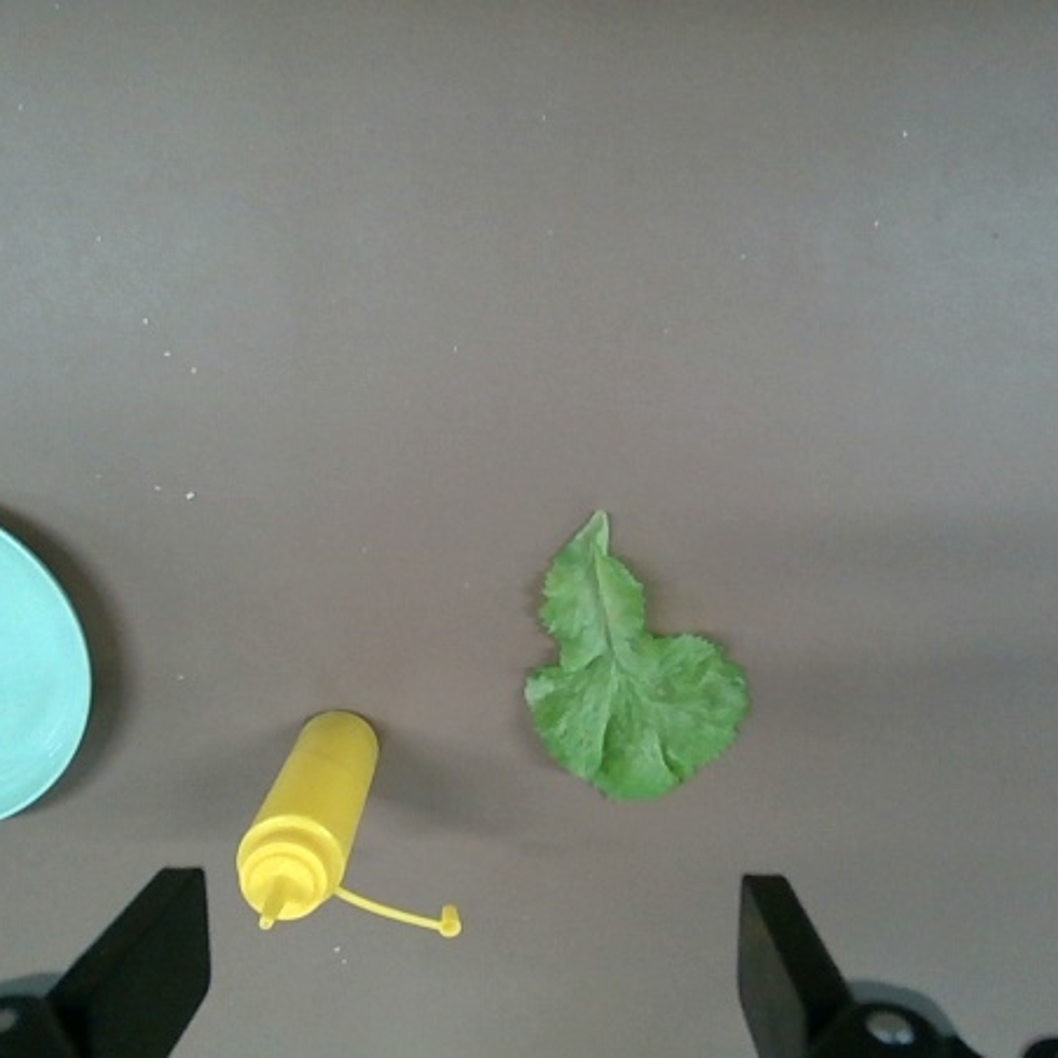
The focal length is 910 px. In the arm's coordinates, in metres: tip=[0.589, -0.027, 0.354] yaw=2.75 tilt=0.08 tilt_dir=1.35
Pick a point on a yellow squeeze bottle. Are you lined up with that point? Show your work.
Yellow squeeze bottle: pixel (317, 806)
Where the gripper would land: (507, 550)
Offset right in the picture ≈ -0.087 m
Offset up in the picture ≈ -0.095 m
Picture right, in the arm's axes = (cos(yaw), sin(yaw)) = (cos(2.75), sin(2.75)) = (-0.924, 0.382)
Picture up, in the arm's axes = (-sin(yaw), cos(yaw)) = (-0.382, -0.924)
Move = offset right × picture right + offset up × picture up = -0.087 × (-0.924, 0.382) + (-0.095) × (-0.382, -0.924) = (0.117, 0.055) m
New position = tip + move = (0.589, -0.027) + (0.117, 0.055) = (0.706, 0.028) m
Length of the move = √(0.117² + 0.055²) = 0.129 m
Lined up (within 0.02 m)? 0.129 ≥ 0.02, so no
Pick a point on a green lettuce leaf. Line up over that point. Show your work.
Green lettuce leaf: pixel (630, 677)
Where the gripper would land: (507, 550)
Offset right in the picture ≈ 0.069 m
Offset up in the picture ≈ -0.073 m
Picture right, in the arm's axes = (cos(yaw), sin(yaw)) = (cos(2.75), sin(2.75)) = (-0.924, 0.382)
Picture up, in the arm's axes = (-sin(yaw), cos(yaw)) = (-0.382, -0.924)
Move = offset right × picture right + offset up × picture up = 0.069 × (-0.924, 0.382) + (-0.073) × (-0.382, -0.924) = (-0.036, 0.094) m
New position = tip + move = (0.589, -0.027) + (-0.036, 0.094) = (0.553, 0.067) m
Length of the move = √((-0.036)² + 0.094²) = 0.101 m
Already lined up (within 0.02 m)? 0.101 ≥ 0.02, so no
